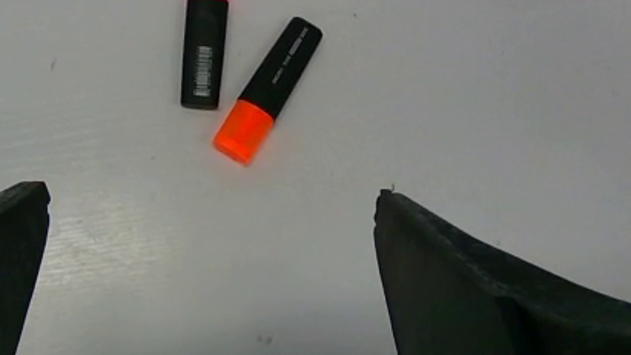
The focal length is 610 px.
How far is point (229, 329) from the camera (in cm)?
35.0
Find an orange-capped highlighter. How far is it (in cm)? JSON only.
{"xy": [247, 126], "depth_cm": 36.8}
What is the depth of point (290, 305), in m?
0.359
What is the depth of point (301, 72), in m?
0.393
